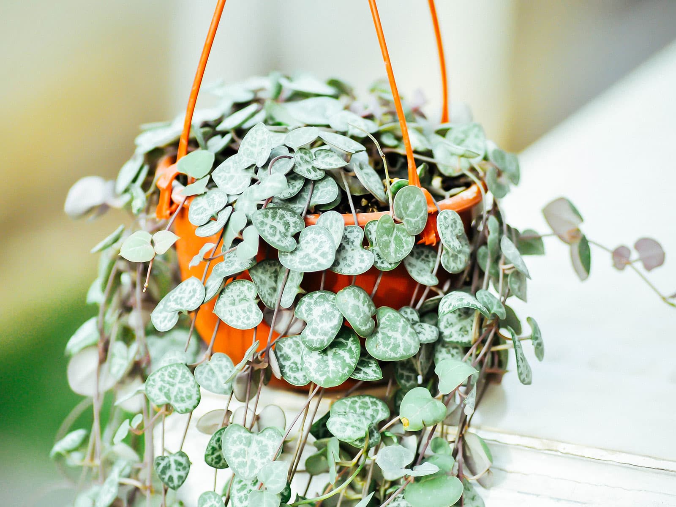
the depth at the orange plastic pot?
0.255 m.
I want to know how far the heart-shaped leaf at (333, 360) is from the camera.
0.231 m.
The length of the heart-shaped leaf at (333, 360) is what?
0.021 m.
